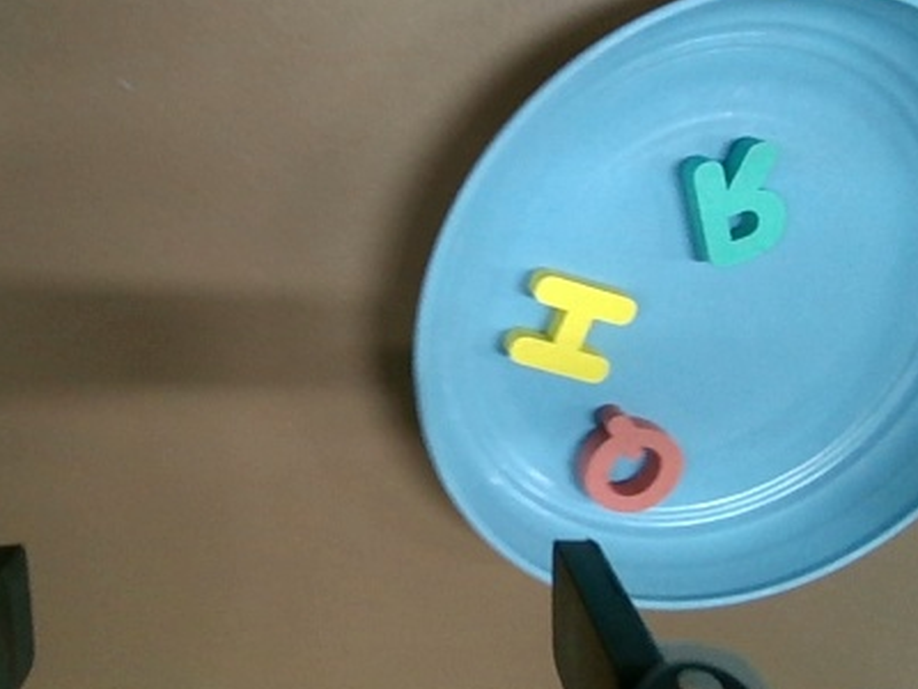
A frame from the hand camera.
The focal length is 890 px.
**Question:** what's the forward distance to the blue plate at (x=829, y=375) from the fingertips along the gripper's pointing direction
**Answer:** about 12.1 cm

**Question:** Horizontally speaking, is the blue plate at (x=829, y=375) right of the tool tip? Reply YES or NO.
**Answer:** YES

